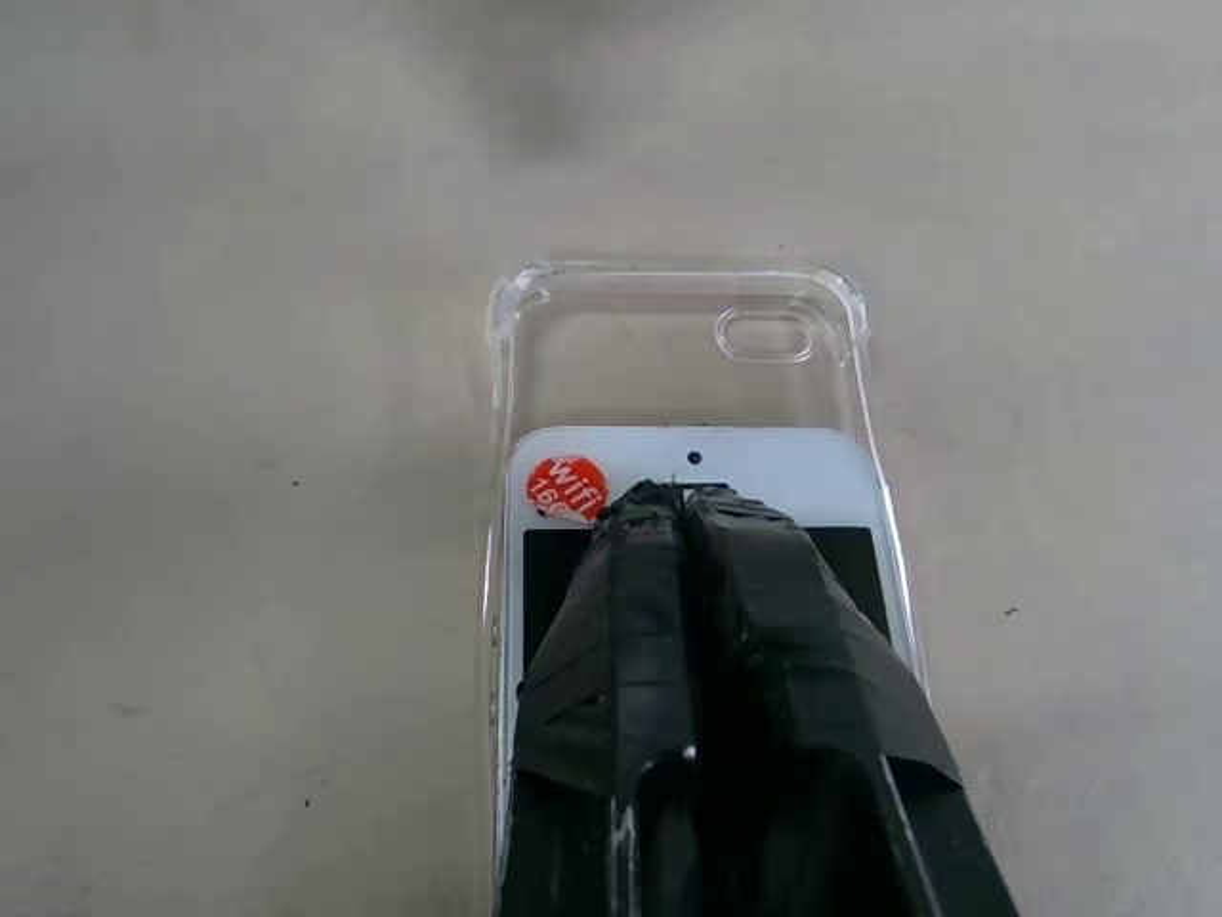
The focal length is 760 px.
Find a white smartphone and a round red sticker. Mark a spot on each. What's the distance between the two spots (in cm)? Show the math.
White smartphone: pixel (816, 476), depth ~ 10.8 cm
Round red sticker: pixel (566, 486), depth ~ 10.4 cm
Difference in the image plane ~ 3.6 cm
Depth difference = 10.8 - 10.4 = 0.4 cm
Straight-line distance = sqrt(difference in the image plane**2 + depth difference**2) = sqrt(3.6**2 + 0.4**2) = 3.6 cm
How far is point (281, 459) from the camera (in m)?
0.112
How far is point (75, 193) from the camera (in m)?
0.121
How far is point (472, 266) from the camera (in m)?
0.124
